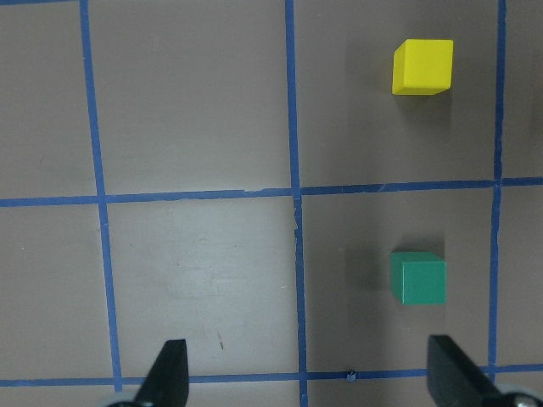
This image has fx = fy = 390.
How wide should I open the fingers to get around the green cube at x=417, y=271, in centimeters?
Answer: 6.3 cm
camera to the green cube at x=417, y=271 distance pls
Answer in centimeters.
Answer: 44.2 cm
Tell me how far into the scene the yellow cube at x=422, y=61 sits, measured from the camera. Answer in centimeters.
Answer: 41.3 cm
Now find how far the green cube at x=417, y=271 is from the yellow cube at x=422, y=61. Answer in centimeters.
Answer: 22.9 cm
